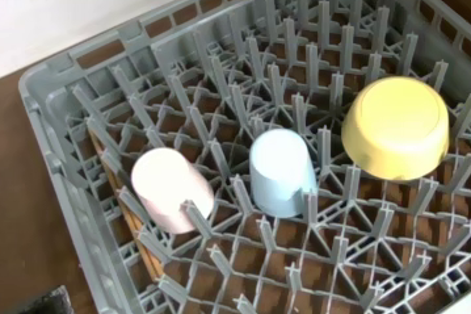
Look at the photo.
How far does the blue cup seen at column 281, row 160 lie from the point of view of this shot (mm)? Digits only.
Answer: 415
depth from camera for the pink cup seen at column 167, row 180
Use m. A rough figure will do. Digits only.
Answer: 0.42
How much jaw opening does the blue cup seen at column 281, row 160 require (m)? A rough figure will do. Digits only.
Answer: 0.06
